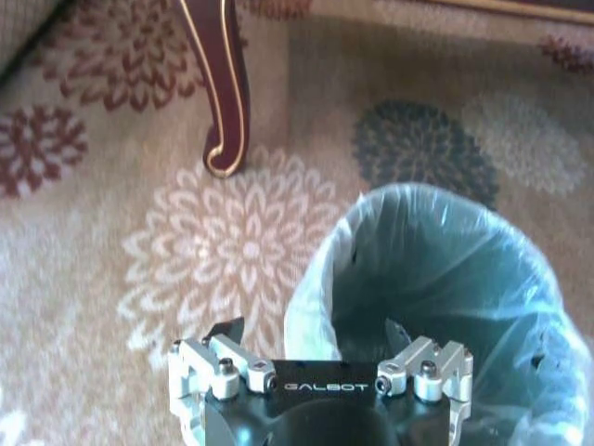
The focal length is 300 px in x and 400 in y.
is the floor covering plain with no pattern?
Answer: No, it has a floral pattern.
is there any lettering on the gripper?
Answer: Yes, it says GALBOT on the black part.
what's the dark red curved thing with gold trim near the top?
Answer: It looks like a furniture leg.
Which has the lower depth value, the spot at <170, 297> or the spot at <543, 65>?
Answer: The spot at <170, 297>.
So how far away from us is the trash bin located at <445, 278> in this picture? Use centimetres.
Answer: 38.4 cm.
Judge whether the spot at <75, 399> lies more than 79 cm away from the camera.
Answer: No.
